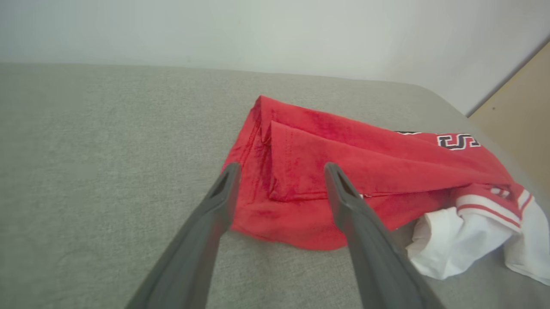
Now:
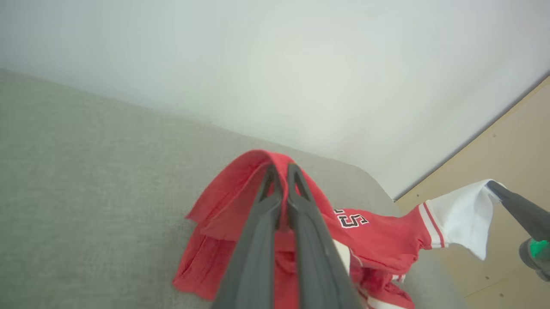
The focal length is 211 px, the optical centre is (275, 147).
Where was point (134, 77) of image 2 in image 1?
[134, 30]
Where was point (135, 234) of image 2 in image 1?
[153, 176]
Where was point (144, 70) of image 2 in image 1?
[140, 17]
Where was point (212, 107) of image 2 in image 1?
[225, 41]
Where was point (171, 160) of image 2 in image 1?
[183, 98]
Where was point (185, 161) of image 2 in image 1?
[200, 96]
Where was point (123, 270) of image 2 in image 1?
[145, 212]
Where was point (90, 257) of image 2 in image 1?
[107, 204]
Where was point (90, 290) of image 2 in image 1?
[112, 237]
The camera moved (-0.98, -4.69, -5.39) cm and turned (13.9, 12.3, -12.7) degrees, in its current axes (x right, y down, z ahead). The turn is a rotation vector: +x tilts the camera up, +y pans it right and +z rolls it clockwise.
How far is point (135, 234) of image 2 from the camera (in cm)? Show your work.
In image 1: (153, 176)
Lens distortion: small
With the camera's turn undone = (153, 176) rotated by (-13.9, -12.3, 12.7) degrees = (62, 200)
Parallax in x = 62 - 135 = -73 px
Pixels from centre = 62 - 275 = -213 px
Depth = (focal length × move right - pixels from centre × move ahead) / parallax = (211 × (-0.98) - (-213) × (-5.39)) / (-73) = (-206.78 - 1148.07) / (-73) = -1354.85 / (-73) = 18.6 cm
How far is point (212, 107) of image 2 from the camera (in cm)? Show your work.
In image 1: (225, 41)
Lens distortion: small
With the camera's turn undone = (225, 41) rotated by (-13.9, -12.3, 12.7) degrees = (200, 82)
Parallax in y = 82 - 107 = -25 px
Pixels from centre = 82 - 147 = -65 px
Depth = (focal length × move down - pixels from centre × move ahead) / parallax = (211 × (-4.69) - (-65) × (-5.39)) / (-25) = (-989.59 - 350.35) / (-25) = -1339.94 / (-25) = 53.6 cm
